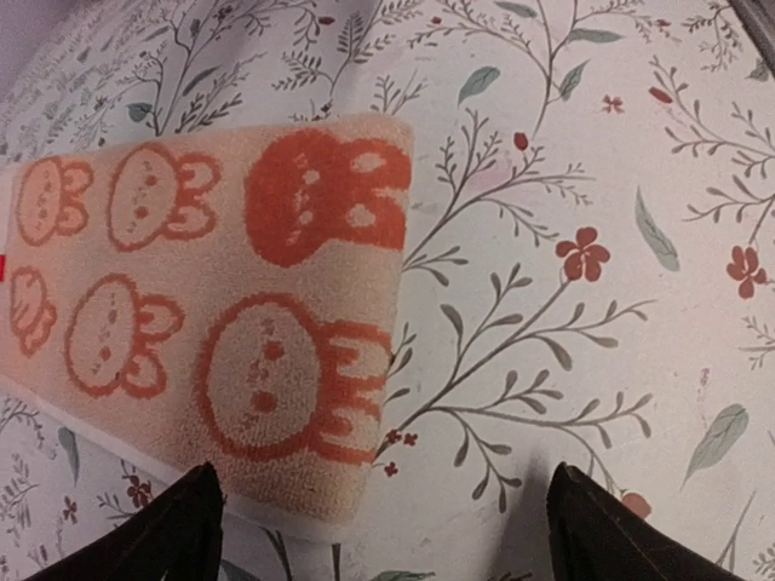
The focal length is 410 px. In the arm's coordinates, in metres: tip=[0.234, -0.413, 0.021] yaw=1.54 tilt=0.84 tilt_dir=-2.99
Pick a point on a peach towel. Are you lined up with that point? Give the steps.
Peach towel: pixel (197, 291)
Spot straight below the gripper: (396, 486)
Offset right in the image: about -0.064 m
Offset up in the image: about 0.060 m
Image right, in the arm's axes = (cos(yaw), sin(yaw)) = (cos(1.54), sin(1.54)) = (0.031, 1.000)
Image up, in the arm's axes = (-sin(yaw), cos(yaw)) = (-1.000, 0.031)
Move = offset right * image right + offset up * image up = -0.064 * (0.031, 1.000) + 0.060 * (-1.000, 0.031) = (-0.062, -0.062) m
Target = tip + move = (0.234, -0.413) + (-0.062, -0.062) = (0.172, -0.475) m
Distance to move = sqrt((-0.062)^2 + (-0.062)^2) = 0.088 m
Lined up (within 0.02 m)? 0.088 >= 0.02, so no
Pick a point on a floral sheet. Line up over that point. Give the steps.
Floral sheet: pixel (587, 317)
Spot straight below the gripper: (396, 486)
Offset right in the image: about 0.059 m
Offset up in the image: about 0.046 m
Image right, in the arm's axes = (cos(yaw), sin(yaw)) = (cos(1.54), sin(1.54)) = (0.031, 1.000)
Image up, in the arm's axes = (-sin(yaw), cos(yaw)) = (-1.000, 0.031)
Move = offset right * image right + offset up * image up = 0.059 * (0.031, 1.000) + 0.046 * (-1.000, 0.031) = (-0.044, 0.060) m
Target = tip + move = (0.234, -0.413) + (-0.044, 0.060) = (0.190, -0.353) m
Distance to move = sqrt((-0.044)^2 + 0.060^2) = 0.074 m
Lined up to begin with (within 0.02 m)? 0.074 >= 0.02, so no
